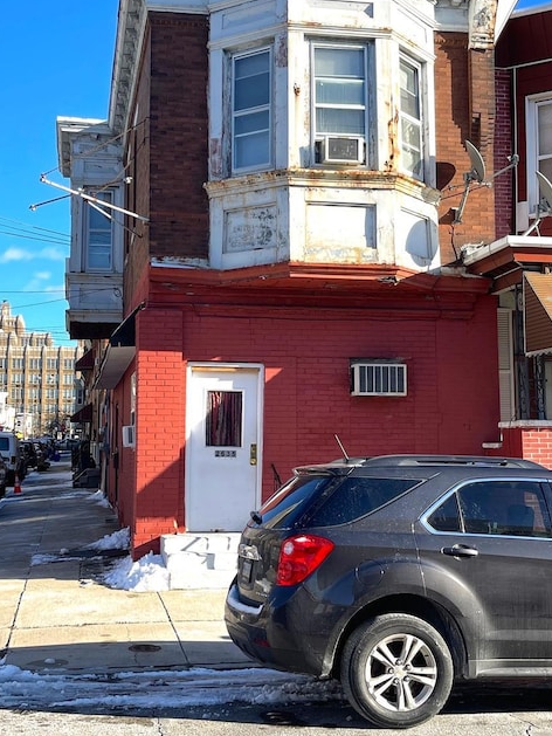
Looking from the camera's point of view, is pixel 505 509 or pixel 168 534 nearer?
pixel 505 509

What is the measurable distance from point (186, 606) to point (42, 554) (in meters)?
4.71

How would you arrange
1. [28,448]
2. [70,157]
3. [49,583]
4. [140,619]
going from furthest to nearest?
[28,448] > [70,157] > [49,583] > [140,619]

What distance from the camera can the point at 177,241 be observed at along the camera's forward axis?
12418mm

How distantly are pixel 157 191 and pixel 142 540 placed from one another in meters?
4.51

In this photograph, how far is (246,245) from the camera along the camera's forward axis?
12.3 m

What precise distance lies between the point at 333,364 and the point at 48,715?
7.10 meters

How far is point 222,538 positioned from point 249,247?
3710mm

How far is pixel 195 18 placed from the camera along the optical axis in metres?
12.7

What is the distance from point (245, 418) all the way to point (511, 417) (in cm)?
379

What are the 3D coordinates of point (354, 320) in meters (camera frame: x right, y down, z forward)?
(1.07, -0.65, 12.88)

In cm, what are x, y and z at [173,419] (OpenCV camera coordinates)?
(-131, 66, 1223)

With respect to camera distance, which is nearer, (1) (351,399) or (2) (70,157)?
(1) (351,399)

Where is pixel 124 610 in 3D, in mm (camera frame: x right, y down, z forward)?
(-1612, 2573, 10208)

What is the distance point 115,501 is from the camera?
20.3m

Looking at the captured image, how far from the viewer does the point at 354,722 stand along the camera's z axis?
6.34 meters

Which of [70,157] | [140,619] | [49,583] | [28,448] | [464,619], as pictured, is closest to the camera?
[464,619]

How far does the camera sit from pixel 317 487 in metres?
6.62

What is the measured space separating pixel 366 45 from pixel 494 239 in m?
3.23

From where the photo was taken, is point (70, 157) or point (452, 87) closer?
point (452, 87)

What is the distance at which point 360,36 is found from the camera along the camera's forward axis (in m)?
12.3

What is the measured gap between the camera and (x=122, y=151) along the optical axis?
61.9 feet

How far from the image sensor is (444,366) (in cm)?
1311
